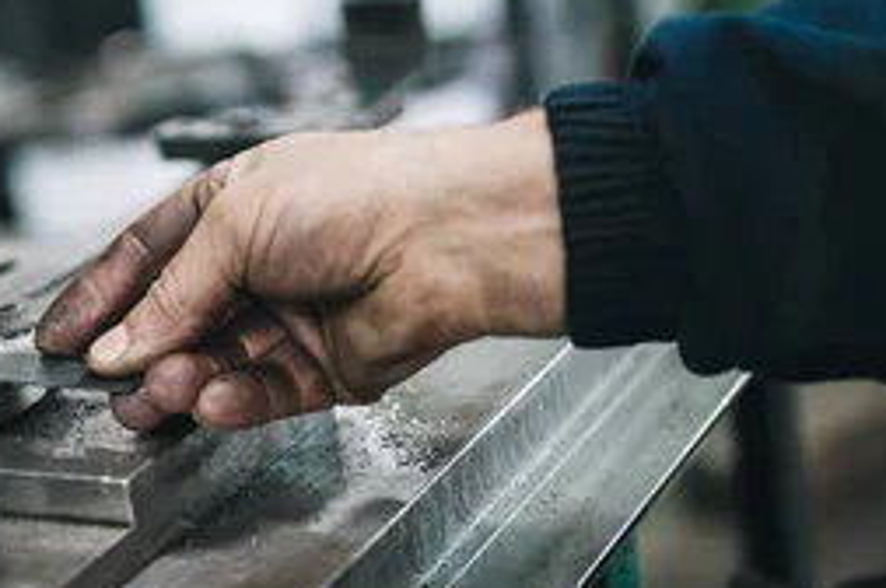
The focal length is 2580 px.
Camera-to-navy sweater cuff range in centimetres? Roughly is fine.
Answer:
About 80 centimeters
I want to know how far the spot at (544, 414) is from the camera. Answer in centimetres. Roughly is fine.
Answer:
About 87 centimeters
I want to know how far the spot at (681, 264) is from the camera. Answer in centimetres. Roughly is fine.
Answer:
About 80 centimeters
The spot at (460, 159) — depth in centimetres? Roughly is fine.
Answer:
About 83 centimeters
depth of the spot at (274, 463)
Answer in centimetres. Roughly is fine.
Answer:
About 83 centimeters
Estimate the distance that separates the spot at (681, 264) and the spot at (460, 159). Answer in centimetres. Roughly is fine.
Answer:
About 8 centimeters
